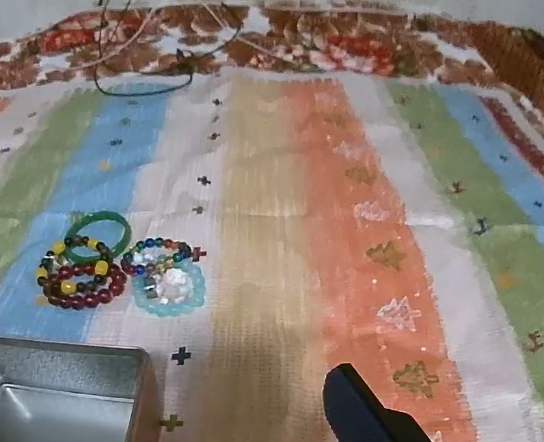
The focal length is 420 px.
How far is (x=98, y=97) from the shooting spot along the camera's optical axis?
691mm

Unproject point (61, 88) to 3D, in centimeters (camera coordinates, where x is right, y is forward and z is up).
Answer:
(-40.9, 74.4, 27.9)

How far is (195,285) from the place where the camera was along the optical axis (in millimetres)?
372

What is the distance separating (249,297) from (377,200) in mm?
211

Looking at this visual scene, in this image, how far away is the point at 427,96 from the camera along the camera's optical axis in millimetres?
740

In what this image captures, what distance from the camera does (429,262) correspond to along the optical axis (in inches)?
16.32

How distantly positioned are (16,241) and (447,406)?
0.462 metres

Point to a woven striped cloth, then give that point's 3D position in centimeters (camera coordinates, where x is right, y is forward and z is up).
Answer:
(302,290), at (2.8, 37.5, -6.1)

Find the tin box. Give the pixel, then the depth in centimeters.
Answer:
(56, 419), 25.6 centimeters

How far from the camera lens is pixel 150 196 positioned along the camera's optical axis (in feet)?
1.544

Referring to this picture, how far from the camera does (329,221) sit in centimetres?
44.8

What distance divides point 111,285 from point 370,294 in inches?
9.43

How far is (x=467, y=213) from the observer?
48.6 cm

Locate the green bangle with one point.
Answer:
[100,231]

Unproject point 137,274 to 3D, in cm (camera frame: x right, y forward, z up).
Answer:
(-12.5, 37.7, -5.0)

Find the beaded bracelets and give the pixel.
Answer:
(91, 283)

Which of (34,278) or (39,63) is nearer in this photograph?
(34,278)

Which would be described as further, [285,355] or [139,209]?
[139,209]

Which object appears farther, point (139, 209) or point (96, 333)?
point (139, 209)

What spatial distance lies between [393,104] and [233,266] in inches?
18.64

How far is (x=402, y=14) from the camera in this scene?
0.959 metres
